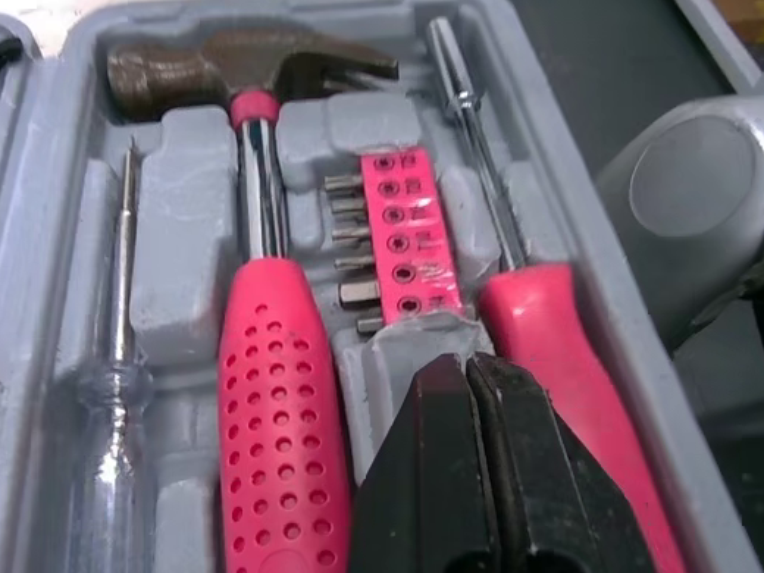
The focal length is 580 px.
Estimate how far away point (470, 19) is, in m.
0.16
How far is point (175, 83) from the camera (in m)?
0.15
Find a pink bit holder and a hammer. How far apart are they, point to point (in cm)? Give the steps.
Pink bit holder: at (391, 226), depth ≈ 12.5 cm
Hammer: at (238, 65), depth ≈ 14.9 cm
Difference across the image ≈ 6.1 cm
Depth difference = 14.9 - 12.5 = 2.4 cm
Distance = √(difference across the image² + depth difference²) = √(6.1² + 2.4²) = 6.6 cm
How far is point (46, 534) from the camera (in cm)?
9.3
